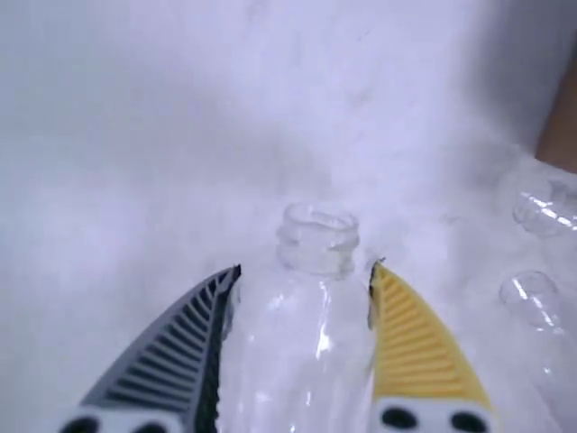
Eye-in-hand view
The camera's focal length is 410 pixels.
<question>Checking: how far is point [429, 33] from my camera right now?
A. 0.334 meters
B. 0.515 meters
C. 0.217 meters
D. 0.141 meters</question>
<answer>D</answer>
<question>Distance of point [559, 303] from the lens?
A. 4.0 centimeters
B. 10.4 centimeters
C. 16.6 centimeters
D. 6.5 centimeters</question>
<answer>C</answer>
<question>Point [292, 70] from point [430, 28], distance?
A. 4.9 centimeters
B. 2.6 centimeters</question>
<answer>A</answer>
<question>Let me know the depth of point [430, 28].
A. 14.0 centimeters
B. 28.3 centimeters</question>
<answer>A</answer>
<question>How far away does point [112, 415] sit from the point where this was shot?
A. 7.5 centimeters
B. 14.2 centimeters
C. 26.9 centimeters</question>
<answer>A</answer>
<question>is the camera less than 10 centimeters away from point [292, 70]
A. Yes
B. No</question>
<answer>B</answer>
